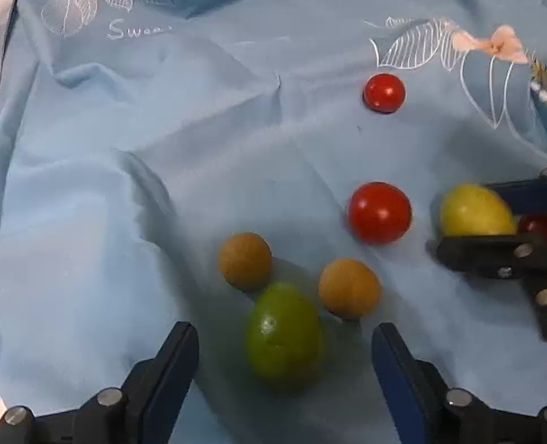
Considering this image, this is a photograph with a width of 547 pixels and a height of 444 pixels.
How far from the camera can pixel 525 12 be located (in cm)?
36.0

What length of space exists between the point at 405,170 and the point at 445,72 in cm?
11.4

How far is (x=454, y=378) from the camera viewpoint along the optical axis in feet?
0.412

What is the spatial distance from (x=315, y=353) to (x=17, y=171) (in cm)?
26.2

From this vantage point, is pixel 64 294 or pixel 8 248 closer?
pixel 64 294

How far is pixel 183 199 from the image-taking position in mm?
202

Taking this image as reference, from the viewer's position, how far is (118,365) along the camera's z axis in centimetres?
13.9

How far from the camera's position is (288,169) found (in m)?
0.207

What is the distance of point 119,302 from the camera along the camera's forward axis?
14.8 cm

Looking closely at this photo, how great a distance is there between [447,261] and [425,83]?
0.524 feet

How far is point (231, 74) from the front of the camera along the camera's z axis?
0.728ft

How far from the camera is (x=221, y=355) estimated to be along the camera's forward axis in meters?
0.142

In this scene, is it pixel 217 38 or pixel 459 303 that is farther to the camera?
pixel 217 38

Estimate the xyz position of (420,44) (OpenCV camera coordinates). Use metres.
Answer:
(0.119, -0.149, 0.241)

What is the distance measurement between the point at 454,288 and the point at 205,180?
15.3 centimetres

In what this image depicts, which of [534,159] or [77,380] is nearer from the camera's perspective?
[77,380]

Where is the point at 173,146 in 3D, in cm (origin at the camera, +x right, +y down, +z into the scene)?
(-6.1, -4.6, 20.1)

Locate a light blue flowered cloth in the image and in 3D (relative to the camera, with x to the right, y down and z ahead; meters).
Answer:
[177, 144], at (-0.058, -0.047, 0.201)
